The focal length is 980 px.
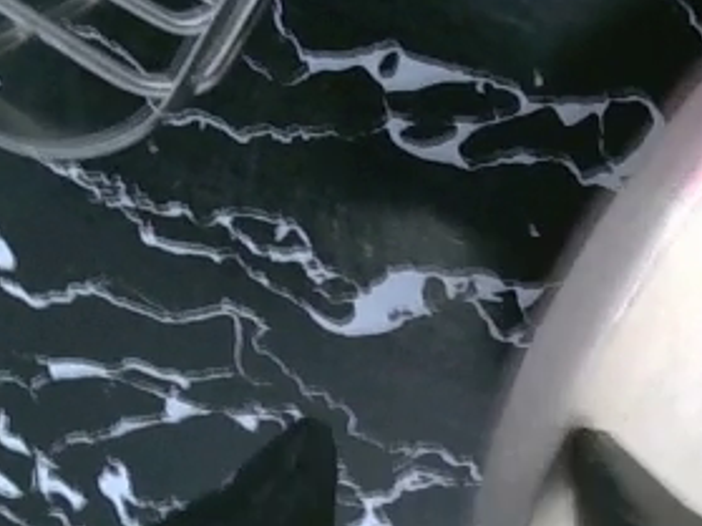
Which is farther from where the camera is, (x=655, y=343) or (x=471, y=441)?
(x=471, y=441)

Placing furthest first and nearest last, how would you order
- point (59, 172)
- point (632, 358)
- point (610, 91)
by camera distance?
point (59, 172) > point (610, 91) > point (632, 358)

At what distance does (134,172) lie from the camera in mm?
269

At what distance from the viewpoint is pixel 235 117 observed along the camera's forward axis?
260 mm

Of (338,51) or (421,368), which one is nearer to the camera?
(338,51)

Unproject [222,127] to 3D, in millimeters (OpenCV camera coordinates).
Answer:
(-32, -35, 262)

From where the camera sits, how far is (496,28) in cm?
24.4

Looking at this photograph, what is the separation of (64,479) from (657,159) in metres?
0.232

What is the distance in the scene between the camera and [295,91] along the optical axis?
25.6 centimetres

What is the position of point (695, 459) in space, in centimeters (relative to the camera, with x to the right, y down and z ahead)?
(6.3, 3.6, 17.2)

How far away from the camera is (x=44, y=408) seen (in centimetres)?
29.5

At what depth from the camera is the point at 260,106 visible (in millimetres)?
258

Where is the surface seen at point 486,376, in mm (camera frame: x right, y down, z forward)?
(39, 32, 273)

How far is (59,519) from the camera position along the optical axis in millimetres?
307

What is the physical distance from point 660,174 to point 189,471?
0.207 m

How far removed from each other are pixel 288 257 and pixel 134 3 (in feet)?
0.244

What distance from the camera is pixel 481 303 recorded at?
26.6 centimetres

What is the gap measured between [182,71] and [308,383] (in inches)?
3.59

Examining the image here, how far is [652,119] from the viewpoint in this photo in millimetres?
245

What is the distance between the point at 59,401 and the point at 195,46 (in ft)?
0.366

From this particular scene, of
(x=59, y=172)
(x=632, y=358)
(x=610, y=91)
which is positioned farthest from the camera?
(x=59, y=172)

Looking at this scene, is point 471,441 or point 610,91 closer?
point 610,91

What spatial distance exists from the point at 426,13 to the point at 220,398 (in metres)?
0.122
